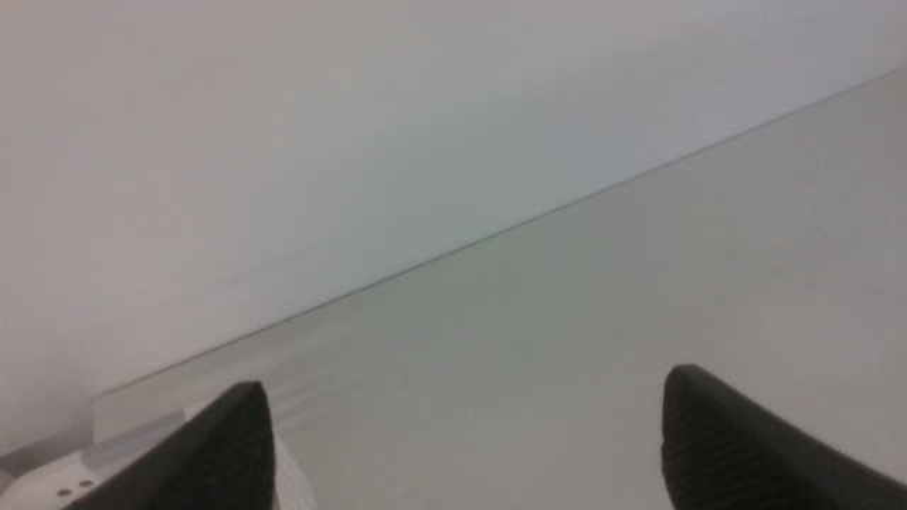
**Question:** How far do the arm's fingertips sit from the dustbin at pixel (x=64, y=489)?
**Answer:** 43.7cm.

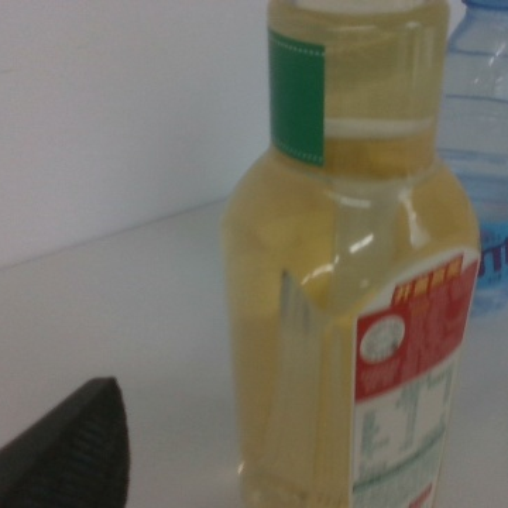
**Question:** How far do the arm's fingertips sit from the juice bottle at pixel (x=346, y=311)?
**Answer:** 5.1cm.

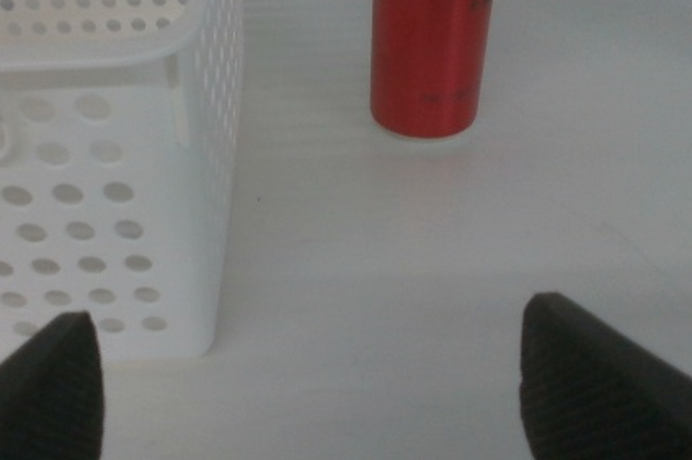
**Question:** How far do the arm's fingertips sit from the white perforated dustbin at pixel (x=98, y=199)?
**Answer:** 11.9cm.

